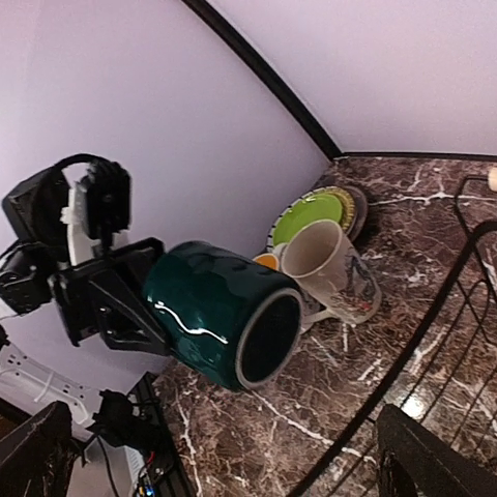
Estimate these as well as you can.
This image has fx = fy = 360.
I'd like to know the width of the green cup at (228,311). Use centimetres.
Around 10.7 cm, I'd say.

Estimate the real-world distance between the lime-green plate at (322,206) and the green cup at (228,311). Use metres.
Straight line: 0.503 m.

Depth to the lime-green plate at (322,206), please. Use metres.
Close to 0.649 m.

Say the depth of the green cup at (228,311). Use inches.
Maybe 7.7 in.

